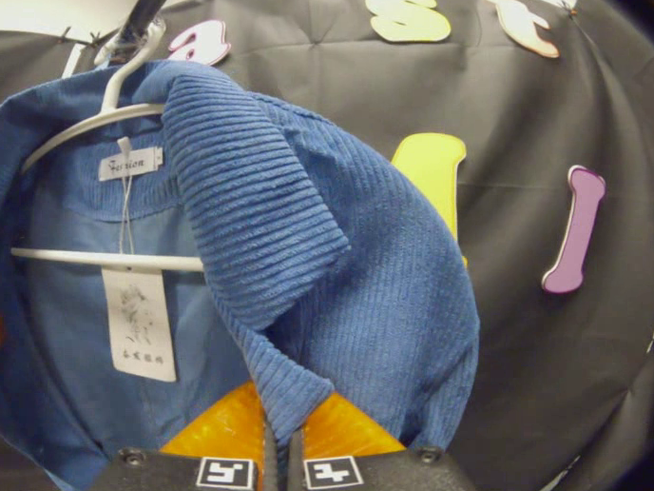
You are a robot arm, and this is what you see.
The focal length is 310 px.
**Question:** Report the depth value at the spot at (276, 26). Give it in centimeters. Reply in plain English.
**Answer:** From where the picture was taken, the spot at (276, 26) is about 59.4 cm away.

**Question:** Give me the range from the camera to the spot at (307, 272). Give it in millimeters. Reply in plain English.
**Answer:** The z-distance from the camera to the spot at (307, 272) is 113 mm.

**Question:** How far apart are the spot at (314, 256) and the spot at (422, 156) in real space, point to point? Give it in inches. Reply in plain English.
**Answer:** distance from the spot at (314, 256) to the spot at (422, 156) is roughly 19.7 in

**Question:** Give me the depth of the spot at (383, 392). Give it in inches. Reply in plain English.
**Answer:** The estimated depth of the spot at (383, 392) from the camera is 4.8 in.

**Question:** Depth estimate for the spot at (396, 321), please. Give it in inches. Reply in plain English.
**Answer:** The depth of the spot at (396, 321) is 5.0 in.

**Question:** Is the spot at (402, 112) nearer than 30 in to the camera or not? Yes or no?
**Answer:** yes

